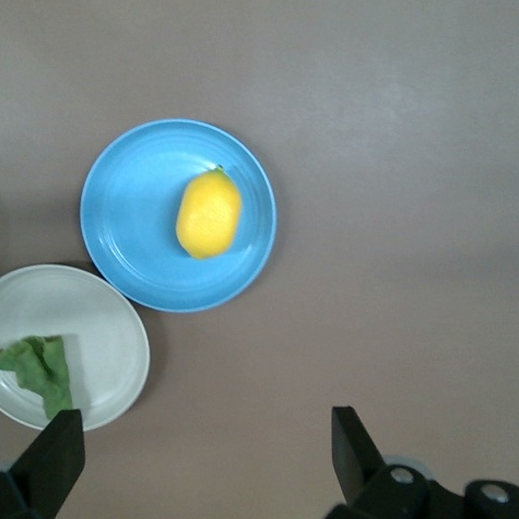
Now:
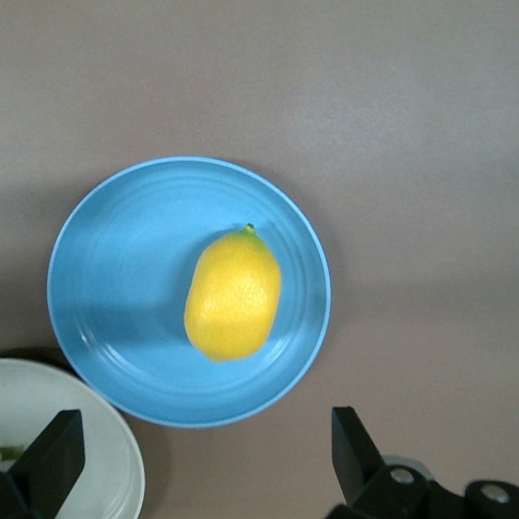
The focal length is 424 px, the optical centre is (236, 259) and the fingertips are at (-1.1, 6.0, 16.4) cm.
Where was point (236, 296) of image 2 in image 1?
[211, 210]
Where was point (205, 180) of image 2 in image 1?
[190, 137]
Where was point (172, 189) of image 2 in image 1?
[166, 143]
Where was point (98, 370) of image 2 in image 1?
[114, 268]
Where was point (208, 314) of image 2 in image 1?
[192, 222]
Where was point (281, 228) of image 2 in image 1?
[241, 170]
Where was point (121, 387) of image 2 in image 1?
[130, 281]
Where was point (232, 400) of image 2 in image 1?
[209, 290]
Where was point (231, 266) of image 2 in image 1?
[207, 189]
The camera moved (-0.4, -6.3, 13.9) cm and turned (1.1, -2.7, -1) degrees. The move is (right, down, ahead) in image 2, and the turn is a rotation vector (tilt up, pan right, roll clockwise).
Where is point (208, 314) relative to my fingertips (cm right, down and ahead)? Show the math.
Same point in image 1: (192, 222)
Lens distortion: small
Corrected for the turn = (192, 222) rotated by (-1.1, 2.7, 1) degrees = (213, 230)
Disparity in y = 230 − 314 = -84 px
Pixels from centre = 230 − 259 = -29 px
Depth = (focal length × move down − pixels from centre × move ahead) ÷ disparity = (424 × (-6.3) − (-29) × 13.9) ÷ (-84) = (-2671.2 − (-403.1)) ÷ (-84) = -2268.1 ÷ (-84) = 27.0 cm
Right of the camera = (x − centre x) × depth ÷ focal length = (208 − 236) × 27.0 ÷ 424 = -1.8 cm
Down from the camera = (y − centre y) × depth ÷ focal length = (314 − 259) × 27.0 ÷ 424 = 3.5 cm
Offset = (right, down, depth) − fingertips = (-1.8, 3.5, 27.0) − (-1.1, 6.0, 16.4) = (-0.7, -2.5, 10.6) cm
If I closed now, would that point be between the fingertips? no
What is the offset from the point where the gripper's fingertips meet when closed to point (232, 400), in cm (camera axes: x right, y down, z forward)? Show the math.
Same point in image 1: (209, 290)
Lens distortion: small
Corrected for the turn = (209, 290) rotated by (-1.1, 2.7, 1) degrees = (228, 298)
Disparity in y = 298 − 400 = -102 px
Pixels from centre = 298 − 259 = 39 px
Depth = (focal length × move down − pixels from centre × move ahead) ÷ disparity = (424 × (-6.3) − 39 × 13.9) ÷ (-102) = (-2671.2 − 542.1) ÷ (-102) = -3213.3 ÷ (-102) = 31.5 cm
Right of the camera = (x − centre x) × depth ÷ focal length = (232 − 236) × 31.5 ÷ 424 = -0.3 cm
Down from the camera = (y − centre y) × depth ÷ focal length = (400 − 259) × 31.5 ÷ 424 = 10.5 cm
Offset = (right, down, depth) − fingertips = (-0.3, 10.5, 31.5) − (-1.1, 6.0, 16.4) = (0.8, 4.5, 15.1) cm
If I closed now, would that point be between the fingertips? no
